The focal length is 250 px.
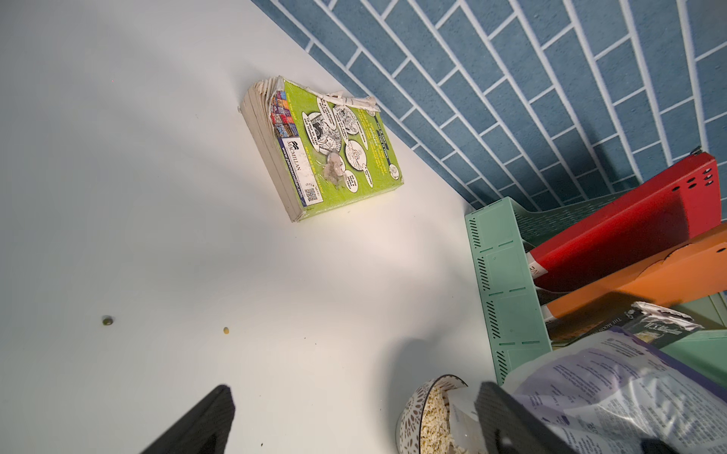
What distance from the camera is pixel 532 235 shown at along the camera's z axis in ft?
1.769

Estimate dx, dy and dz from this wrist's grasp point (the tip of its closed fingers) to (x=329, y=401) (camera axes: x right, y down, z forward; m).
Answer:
(-0.023, 0.083, 0.136)

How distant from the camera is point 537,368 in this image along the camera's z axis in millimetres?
235

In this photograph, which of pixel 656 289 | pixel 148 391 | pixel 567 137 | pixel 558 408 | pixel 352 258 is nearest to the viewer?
pixel 148 391

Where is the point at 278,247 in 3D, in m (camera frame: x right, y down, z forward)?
(-0.074, 0.004, 0.243)

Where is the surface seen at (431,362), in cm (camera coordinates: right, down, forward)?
(9.9, 14.5, 33.2)

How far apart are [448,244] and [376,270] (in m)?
0.197

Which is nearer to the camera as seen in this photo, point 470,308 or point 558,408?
point 558,408

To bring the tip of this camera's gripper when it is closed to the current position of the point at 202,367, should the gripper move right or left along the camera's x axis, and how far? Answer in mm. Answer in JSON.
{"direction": "left", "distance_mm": 108}

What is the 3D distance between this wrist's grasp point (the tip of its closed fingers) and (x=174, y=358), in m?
0.145

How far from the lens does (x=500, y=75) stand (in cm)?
37.5

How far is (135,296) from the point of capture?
168 mm

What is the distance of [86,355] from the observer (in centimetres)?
14.7

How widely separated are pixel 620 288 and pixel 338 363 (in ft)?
1.267

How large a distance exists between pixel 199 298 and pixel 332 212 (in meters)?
0.158

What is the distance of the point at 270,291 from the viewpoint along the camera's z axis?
8.91 inches

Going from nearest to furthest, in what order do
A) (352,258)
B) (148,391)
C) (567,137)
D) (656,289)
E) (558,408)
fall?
(148,391) < (558,408) < (352,258) < (656,289) < (567,137)

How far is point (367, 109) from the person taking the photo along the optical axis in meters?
0.347

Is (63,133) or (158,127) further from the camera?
(158,127)

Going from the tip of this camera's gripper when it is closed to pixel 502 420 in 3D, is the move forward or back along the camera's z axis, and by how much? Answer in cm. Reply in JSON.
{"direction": "back", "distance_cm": 2.0}

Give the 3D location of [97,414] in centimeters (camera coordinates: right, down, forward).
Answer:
(-14.6, 9.0, 14.3)

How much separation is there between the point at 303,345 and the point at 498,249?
39.6 centimetres

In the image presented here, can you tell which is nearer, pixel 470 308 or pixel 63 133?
pixel 63 133

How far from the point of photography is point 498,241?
1.546ft

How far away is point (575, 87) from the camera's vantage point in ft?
1.227

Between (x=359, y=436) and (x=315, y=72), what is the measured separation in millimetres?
423

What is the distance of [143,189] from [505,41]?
1.458 ft
